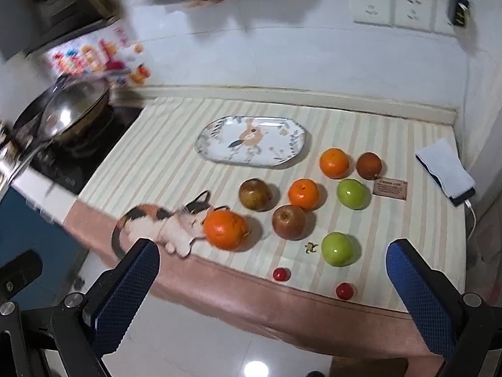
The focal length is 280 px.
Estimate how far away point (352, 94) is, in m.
0.67
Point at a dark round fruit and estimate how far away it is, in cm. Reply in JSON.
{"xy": [368, 165], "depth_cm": 51.9}
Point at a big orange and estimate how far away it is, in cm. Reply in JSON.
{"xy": [226, 228], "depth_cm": 45.6}
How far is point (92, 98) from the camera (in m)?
0.71
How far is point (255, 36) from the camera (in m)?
0.62
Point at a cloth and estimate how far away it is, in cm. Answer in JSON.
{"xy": [446, 177], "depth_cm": 49.2}
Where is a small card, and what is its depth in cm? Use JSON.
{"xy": [391, 190], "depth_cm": 52.1}
